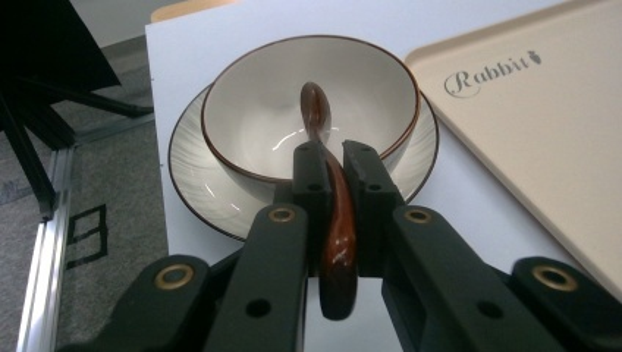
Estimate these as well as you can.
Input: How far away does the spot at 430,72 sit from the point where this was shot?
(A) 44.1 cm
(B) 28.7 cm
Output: B
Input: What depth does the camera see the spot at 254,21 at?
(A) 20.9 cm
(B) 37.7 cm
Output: B
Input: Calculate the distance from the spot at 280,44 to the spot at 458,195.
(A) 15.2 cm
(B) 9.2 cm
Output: A
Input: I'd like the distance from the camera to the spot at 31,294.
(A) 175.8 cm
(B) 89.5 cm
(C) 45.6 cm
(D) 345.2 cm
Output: B
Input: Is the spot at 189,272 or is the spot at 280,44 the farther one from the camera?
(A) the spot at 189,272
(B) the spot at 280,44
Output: B
